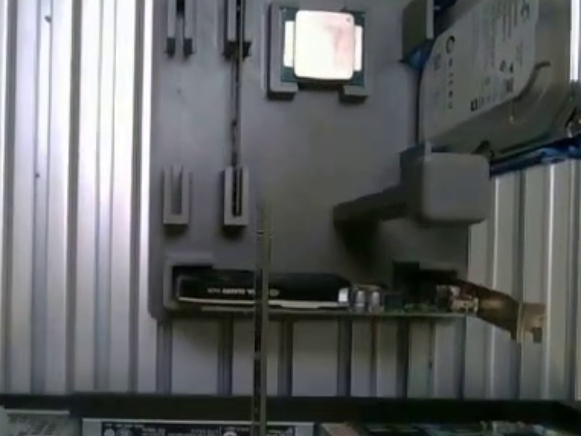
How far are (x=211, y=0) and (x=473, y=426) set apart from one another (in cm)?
31.7

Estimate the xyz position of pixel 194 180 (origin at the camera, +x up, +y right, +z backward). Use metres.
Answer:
(0.023, -0.061, -0.377)

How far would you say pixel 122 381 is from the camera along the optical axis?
1.195ft

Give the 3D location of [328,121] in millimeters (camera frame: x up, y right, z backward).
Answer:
(61, 23, -400)

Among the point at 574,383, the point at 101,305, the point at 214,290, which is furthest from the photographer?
the point at 574,383

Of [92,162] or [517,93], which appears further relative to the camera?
[92,162]

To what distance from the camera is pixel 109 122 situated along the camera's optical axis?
0.378m

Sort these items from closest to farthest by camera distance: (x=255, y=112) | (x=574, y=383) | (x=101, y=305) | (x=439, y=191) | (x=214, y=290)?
(x=439, y=191), (x=214, y=290), (x=101, y=305), (x=255, y=112), (x=574, y=383)

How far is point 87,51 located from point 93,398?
0.219 m

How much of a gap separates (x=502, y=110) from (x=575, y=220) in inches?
6.55

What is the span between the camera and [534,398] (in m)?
0.425

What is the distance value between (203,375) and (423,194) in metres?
0.193

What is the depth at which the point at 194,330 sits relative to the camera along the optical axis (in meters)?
0.377

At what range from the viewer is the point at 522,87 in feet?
0.998

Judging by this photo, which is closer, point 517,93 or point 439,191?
point 439,191

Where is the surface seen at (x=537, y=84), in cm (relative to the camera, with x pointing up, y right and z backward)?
(5.9, 11.0, -29.4)

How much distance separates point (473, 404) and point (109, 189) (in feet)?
0.892

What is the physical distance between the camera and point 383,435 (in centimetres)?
35.1

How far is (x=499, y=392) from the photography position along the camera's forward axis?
1.378 feet

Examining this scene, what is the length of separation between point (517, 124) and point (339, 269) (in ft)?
0.453

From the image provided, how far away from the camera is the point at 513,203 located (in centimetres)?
43.5

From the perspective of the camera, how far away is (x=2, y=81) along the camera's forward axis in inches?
14.36

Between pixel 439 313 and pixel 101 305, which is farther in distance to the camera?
pixel 101 305
